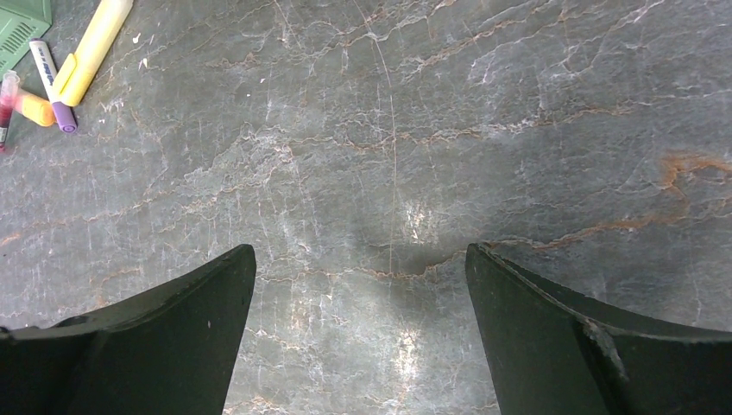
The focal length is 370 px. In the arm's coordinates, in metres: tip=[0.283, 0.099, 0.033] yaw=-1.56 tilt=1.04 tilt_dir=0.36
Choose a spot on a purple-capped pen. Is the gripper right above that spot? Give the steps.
Purple-capped pen: at (39, 47)
Where the gripper would land: (390, 247)
Gap right in the image ≈ -0.378 m
Gap up in the image ≈ 0.185 m
Image right, in the arm's axes = (cos(yaw), sin(yaw)) = (cos(-1.56), sin(-1.56)) = (0.011, -1.000)
Image up, in the arm's axes = (-sin(yaw), cos(yaw)) = (1.000, 0.011)
Move = gap right * image right + gap up * image up = -0.378 * (0.011, -1.000) + 0.185 * (1.000, 0.011) = (0.181, 0.380) m
New position = tip + move = (0.283, 0.099) + (0.181, 0.380) = (0.464, 0.479) m
Length of the move = sqrt(0.181^2 + 0.380^2) = 0.421 m
Lined up (within 0.02 m)? 0.421 >= 0.02, so no
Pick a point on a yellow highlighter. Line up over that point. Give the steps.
Yellow highlighter: at (79, 68)
Where the gripper would land: (390, 247)
Gap right in the image ≈ -0.284 m
Gap up in the image ≈ 0.143 m
Image right, in the arm's axes = (cos(yaw), sin(yaw)) = (cos(-1.56), sin(-1.56)) = (0.011, -1.000)
Image up, in the arm's axes = (-sin(yaw), cos(yaw)) = (1.000, 0.011)
Move = gap right * image right + gap up * image up = -0.284 * (0.011, -1.000) + 0.143 * (1.000, 0.011) = (0.140, 0.286) m
New position = tip + move = (0.283, 0.099) + (0.140, 0.286) = (0.423, 0.385) m
Length of the move = sqrt(0.140^2 + 0.286^2) = 0.318 m
Lined up to begin with (within 0.02 m)? 0.318 >= 0.02, so no
